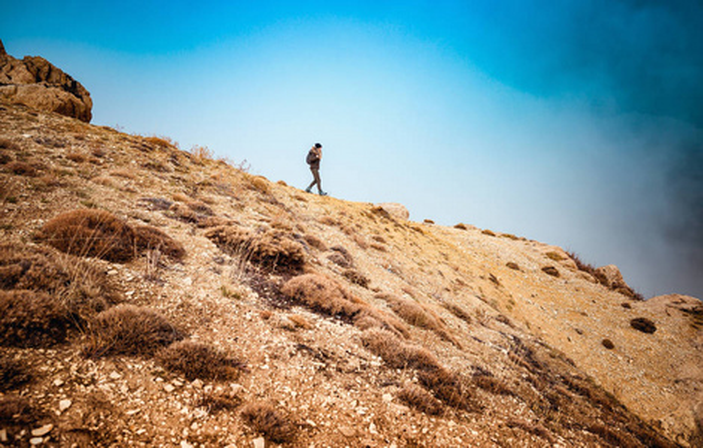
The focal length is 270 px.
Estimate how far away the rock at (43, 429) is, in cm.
239.8
